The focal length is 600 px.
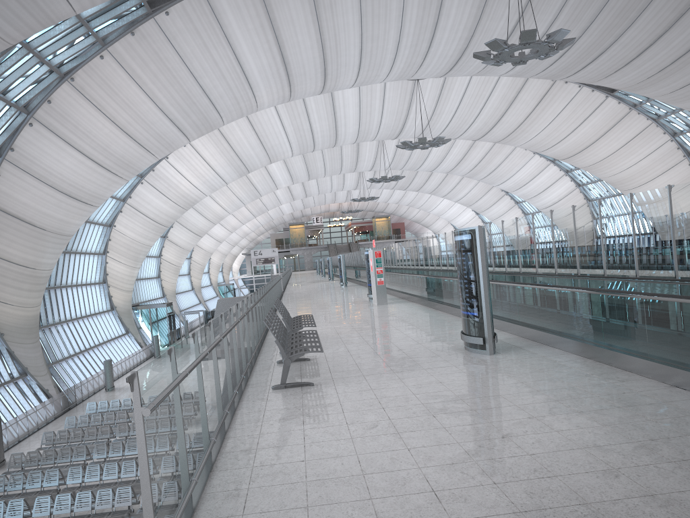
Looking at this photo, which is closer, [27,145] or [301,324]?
[301,324]

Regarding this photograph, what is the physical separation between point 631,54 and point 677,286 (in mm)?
28901

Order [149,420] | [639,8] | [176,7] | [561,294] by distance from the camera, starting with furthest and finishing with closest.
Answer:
1. [639,8]
2. [176,7]
3. [561,294]
4. [149,420]

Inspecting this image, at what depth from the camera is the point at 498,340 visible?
9.91 meters

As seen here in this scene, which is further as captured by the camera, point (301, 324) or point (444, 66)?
point (444, 66)

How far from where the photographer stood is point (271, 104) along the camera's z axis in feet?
112

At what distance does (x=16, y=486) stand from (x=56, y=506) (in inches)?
148

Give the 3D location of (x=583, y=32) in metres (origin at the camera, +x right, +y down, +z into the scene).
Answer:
(12.15, -11.56, 30.47)

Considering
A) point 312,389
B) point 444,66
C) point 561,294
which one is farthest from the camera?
point 444,66

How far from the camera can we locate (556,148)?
5215 centimetres

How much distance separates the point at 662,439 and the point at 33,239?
30.8m

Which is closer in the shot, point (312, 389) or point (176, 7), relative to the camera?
point (312, 389)

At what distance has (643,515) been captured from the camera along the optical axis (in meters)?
3.33

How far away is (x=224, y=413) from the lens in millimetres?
6030

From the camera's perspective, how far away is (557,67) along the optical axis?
113 ft

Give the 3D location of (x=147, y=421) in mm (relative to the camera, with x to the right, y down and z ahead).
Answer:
(-1131, 931, 3418)

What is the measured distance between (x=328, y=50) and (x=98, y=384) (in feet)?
78.6

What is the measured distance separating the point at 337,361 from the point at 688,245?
5.24 metres

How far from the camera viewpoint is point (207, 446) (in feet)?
16.8

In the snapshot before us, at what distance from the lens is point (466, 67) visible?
34423 millimetres

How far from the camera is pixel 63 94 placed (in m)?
25.5

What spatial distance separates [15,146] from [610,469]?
28.1 meters

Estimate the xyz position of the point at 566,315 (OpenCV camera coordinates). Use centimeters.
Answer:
(317, 81, 857)
